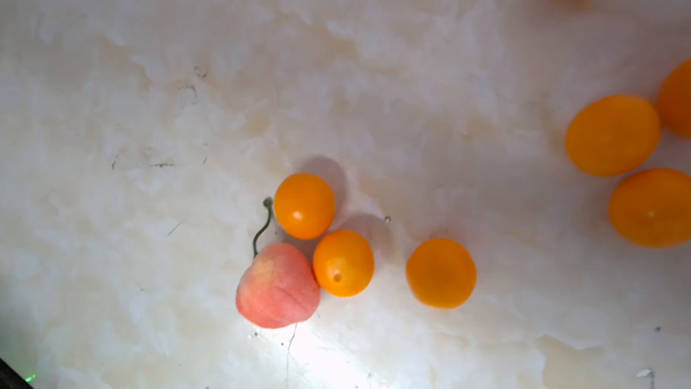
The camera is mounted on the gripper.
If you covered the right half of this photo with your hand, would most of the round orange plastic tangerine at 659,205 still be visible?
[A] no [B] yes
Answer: A
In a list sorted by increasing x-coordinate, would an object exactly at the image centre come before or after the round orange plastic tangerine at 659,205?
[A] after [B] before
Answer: B
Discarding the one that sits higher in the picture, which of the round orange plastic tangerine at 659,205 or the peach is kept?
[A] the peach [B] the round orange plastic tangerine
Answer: A
